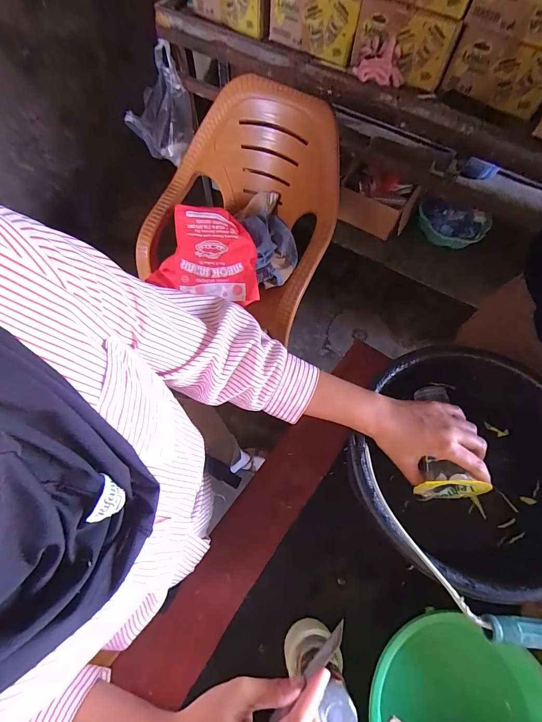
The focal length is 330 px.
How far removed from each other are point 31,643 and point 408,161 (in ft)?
4.47

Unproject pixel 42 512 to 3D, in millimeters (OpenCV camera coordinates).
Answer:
(-121, 80, 173)

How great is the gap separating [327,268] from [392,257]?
25.7 cm

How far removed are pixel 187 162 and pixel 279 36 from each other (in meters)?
0.44

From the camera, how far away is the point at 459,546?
405 millimetres

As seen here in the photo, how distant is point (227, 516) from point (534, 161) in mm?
1069

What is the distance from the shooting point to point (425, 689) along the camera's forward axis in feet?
1.46

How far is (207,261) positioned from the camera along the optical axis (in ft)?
3.24

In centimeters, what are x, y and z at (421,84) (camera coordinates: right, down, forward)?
(39.7, -72.7, 85.6)

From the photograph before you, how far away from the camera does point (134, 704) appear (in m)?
0.27

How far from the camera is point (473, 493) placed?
35.3cm

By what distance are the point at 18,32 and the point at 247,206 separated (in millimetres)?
807

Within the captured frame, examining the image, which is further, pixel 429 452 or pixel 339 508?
pixel 339 508

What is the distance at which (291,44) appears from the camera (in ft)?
3.06

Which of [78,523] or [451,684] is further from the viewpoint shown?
[451,684]

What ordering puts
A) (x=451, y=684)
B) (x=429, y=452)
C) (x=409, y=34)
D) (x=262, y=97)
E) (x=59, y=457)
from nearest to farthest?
(x=59, y=457) → (x=429, y=452) → (x=451, y=684) → (x=409, y=34) → (x=262, y=97)

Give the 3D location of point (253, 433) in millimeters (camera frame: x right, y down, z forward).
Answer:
(-69, 287, 1287)

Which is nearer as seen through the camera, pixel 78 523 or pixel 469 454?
pixel 78 523

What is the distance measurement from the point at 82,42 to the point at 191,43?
42.9 cm

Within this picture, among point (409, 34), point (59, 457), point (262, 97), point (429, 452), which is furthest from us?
point (262, 97)

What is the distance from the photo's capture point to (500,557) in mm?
394

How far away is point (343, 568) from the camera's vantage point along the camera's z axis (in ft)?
1.66

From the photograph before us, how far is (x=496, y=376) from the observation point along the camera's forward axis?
443 millimetres
